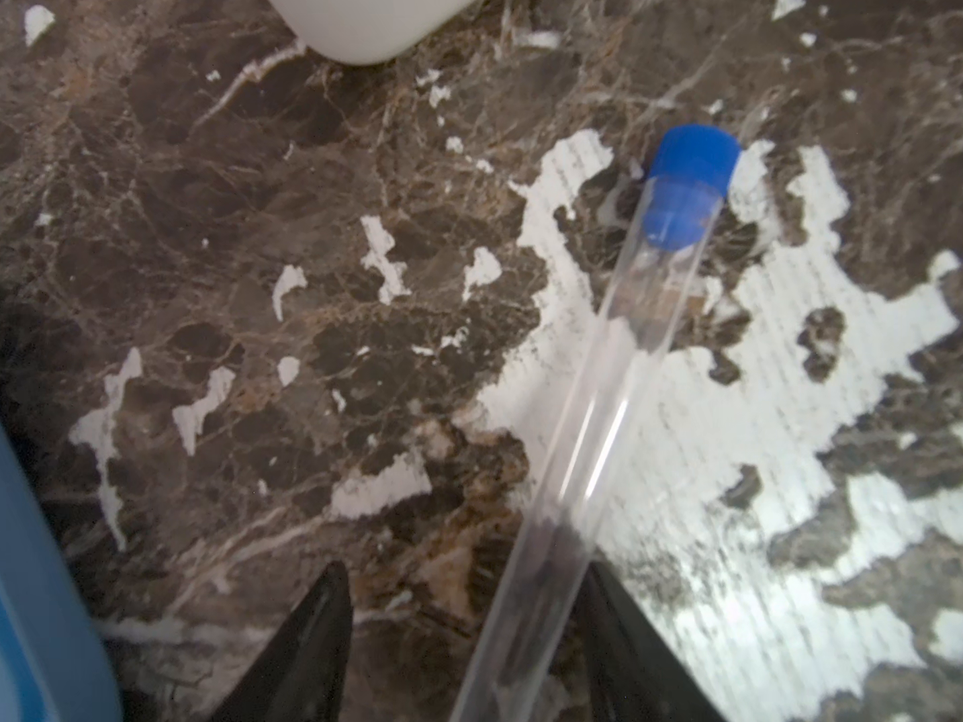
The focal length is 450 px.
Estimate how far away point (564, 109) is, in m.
0.104
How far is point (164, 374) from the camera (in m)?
0.112
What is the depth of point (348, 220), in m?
0.109
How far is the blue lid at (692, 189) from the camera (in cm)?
8.7
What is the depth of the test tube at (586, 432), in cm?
9.4
